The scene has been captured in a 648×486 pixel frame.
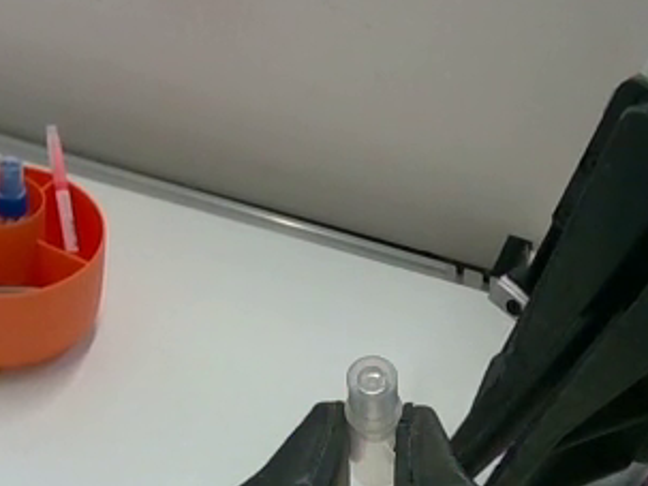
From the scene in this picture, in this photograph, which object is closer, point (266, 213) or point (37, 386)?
point (37, 386)

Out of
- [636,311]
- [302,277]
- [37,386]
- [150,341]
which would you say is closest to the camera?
[636,311]

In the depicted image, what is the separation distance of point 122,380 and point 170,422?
5.5cm

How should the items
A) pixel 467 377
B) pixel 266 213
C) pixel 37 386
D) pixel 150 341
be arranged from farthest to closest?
1. pixel 266 213
2. pixel 467 377
3. pixel 150 341
4. pixel 37 386

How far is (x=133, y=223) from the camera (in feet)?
2.653

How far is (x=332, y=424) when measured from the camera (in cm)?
13.1

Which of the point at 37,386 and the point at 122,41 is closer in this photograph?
the point at 37,386

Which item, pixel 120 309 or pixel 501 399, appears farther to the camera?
pixel 120 309

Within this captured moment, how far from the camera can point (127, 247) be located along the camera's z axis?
0.782 m

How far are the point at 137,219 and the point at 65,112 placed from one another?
176 millimetres

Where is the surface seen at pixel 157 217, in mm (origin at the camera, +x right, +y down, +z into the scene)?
(-158, -23, 825)

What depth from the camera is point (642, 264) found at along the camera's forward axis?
0.214 meters

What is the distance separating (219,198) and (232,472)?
35.5cm

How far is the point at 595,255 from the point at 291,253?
621mm

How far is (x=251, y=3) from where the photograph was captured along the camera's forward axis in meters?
0.807

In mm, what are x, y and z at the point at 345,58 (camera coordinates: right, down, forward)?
(22, -175, 825)

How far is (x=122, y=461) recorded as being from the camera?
606 mm

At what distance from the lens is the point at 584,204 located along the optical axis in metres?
0.218

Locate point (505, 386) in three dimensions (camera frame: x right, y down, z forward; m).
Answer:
(0.047, 0.037, 0.213)

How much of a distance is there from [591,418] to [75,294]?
485 mm

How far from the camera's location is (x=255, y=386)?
27.03 inches

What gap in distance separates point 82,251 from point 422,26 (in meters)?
0.367

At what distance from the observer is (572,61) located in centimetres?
78.4
